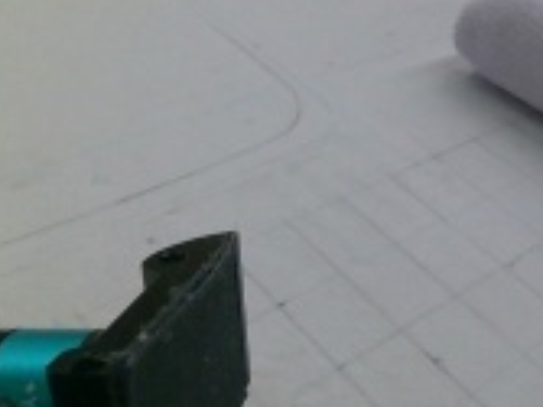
Depth of the spot at pixel [157, 223] from the viewer?
A) 82cm
B) 20cm
C) 40cm
Answer:
B
Give me the depth of the spot at pixel [125, 177].
A) 21cm
B) 13cm
Answer:
A
Depth of the spot at pixel [151, 21] from the viewer?
A) 29cm
B) 19cm
Answer:
A
